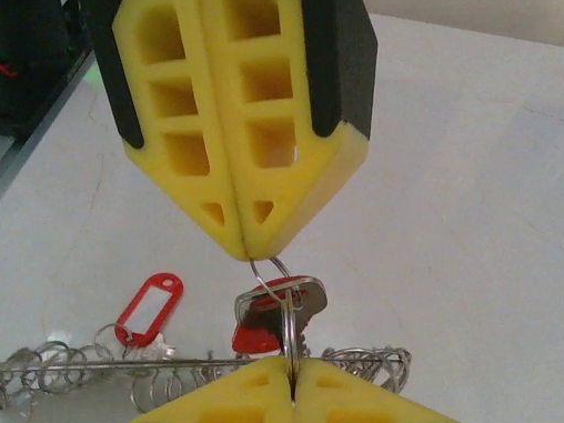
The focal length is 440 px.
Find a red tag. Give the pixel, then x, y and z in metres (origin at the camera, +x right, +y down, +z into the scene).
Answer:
(255, 341), at (-0.007, 0.036, 0.120)

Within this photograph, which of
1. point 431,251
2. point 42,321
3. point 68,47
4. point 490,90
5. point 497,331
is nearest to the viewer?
point 42,321

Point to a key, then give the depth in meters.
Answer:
(308, 295), 0.113 meters

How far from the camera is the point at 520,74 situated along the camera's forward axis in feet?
1.690

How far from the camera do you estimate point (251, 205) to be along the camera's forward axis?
0.310 feet

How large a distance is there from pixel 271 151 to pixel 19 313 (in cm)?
20.0

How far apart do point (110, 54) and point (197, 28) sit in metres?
0.021

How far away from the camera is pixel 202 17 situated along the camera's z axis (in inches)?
3.24

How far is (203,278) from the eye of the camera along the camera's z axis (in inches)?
10.13

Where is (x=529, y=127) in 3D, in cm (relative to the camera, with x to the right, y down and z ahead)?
(24.9, -8.5, 43.5)

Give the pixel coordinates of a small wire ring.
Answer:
[288, 318]

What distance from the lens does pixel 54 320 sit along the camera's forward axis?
0.743 feet

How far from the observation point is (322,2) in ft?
0.246

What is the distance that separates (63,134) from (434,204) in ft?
0.933

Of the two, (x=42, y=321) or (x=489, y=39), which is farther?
(x=489, y=39)

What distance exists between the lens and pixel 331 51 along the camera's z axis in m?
0.078

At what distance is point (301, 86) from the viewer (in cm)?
8.2

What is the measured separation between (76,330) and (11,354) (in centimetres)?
3.0

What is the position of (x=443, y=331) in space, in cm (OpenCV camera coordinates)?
(9.5, 7.1, 25.4)

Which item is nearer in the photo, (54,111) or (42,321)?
(42,321)
